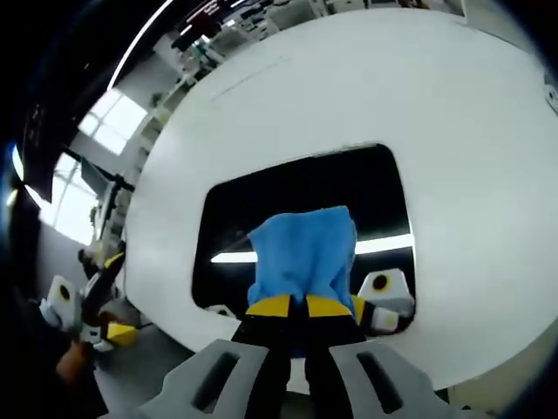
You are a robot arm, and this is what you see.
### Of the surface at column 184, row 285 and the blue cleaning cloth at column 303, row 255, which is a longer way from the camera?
the surface at column 184, row 285

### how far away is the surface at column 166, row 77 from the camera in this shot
approx. 3406 millimeters

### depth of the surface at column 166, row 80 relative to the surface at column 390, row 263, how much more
approx. 3334 millimeters

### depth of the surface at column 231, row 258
approx. 180 millimeters

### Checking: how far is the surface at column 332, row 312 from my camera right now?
approx. 85 millimeters

